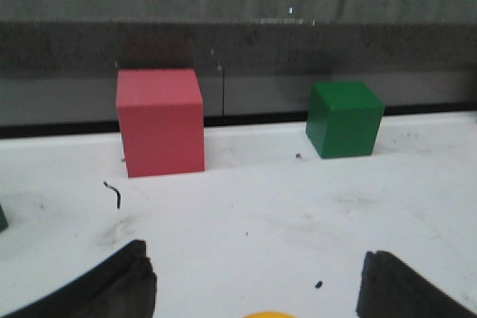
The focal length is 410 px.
A grasp on the pinkish-red cube at (159, 101) requires a jaw opening of about 2.3 inches.
A grasp on the green cube at (345, 112) requires a jaw opening of about 2.6 inches.
Comparing the green cube at (345, 112) with the pinkish-red cube at (159, 101), the object at greater depth is the green cube.
Measured end to end, the pinkish-red cube at (159, 101) is approximately 3.3 inches.
